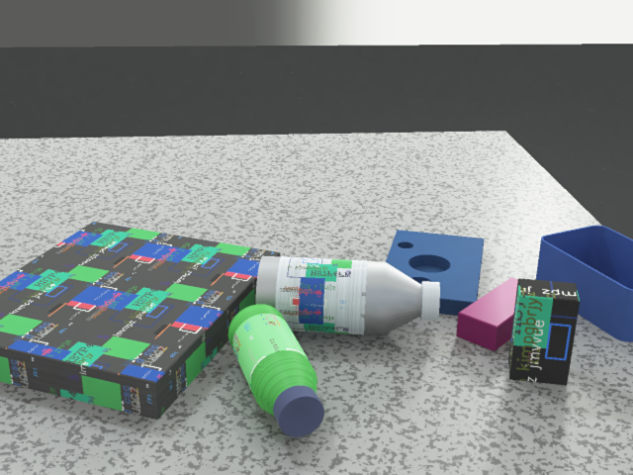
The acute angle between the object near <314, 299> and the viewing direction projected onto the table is 85°.
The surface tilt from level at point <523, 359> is 90°.
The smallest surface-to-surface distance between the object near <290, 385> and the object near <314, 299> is 1 cm.
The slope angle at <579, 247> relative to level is 90°.
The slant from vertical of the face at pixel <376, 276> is 63°.
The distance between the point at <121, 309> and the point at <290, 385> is 17 cm.
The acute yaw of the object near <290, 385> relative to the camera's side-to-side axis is 72°.
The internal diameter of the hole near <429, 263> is 4 cm.
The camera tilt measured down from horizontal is 24°.
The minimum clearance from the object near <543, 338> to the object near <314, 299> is 6 cm.
